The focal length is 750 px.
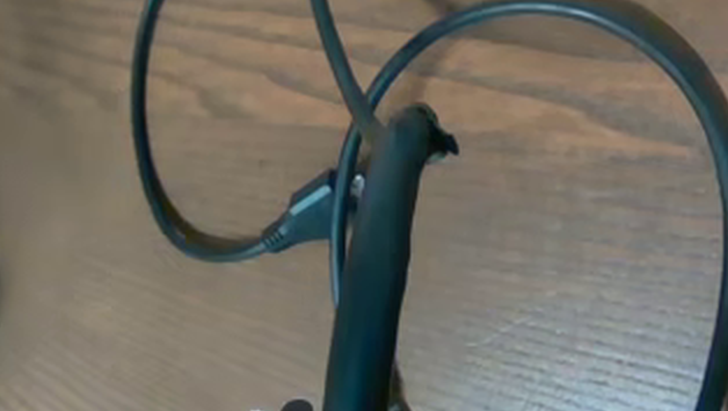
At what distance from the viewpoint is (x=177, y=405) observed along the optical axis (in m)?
0.323

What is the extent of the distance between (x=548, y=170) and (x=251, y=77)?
141mm

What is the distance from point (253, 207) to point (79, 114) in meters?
0.147

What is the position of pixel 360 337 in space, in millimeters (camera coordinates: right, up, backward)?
(0, -13, -76)

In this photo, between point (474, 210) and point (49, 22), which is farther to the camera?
point (49, 22)

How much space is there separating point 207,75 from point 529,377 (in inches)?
7.64

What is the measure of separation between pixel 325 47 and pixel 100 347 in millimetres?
188

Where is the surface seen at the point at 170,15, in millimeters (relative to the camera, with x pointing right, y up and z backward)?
(-93, 91, -356)

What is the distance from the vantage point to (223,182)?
0.320 metres

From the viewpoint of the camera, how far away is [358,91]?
0.911 ft

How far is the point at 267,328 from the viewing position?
29.6 cm

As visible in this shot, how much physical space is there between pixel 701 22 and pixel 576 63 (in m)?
0.036

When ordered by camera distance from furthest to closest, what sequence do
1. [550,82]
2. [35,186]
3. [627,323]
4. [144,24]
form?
1. [35,186]
2. [144,24]
3. [550,82]
4. [627,323]

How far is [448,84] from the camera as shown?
0.256m

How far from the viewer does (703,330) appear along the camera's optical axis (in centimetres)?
20.0

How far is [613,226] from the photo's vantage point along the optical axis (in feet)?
0.713

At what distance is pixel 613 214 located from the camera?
218 mm

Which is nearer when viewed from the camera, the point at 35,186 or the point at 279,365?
the point at 279,365

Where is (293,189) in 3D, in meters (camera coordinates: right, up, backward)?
(-0.028, 0.006, -0.295)

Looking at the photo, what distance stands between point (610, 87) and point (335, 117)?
0.104 m

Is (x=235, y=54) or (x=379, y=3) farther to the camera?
(x=235, y=54)

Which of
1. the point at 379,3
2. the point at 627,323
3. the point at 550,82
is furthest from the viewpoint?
the point at 379,3

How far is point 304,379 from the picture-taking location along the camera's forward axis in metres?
0.281
